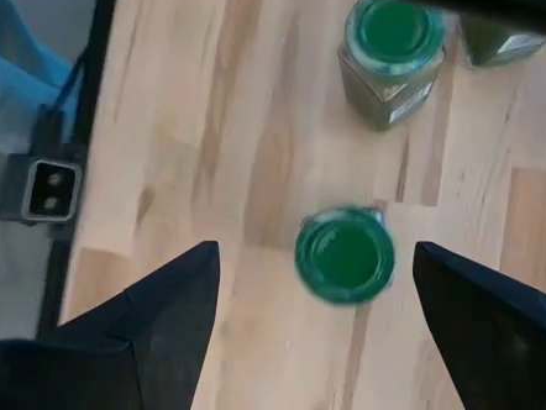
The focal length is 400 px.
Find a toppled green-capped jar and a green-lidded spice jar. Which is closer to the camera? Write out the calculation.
Toppled green-capped jar: pixel (498, 45), depth ≈ 23.2 cm
Green-lidded spice jar: pixel (344, 242), depth ≈ 17.7 cm
Depths: 17.7 < 23.2
Closer: green-lidded spice jar
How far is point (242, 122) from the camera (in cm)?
30.6
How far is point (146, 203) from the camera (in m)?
0.317
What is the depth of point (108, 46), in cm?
33.6
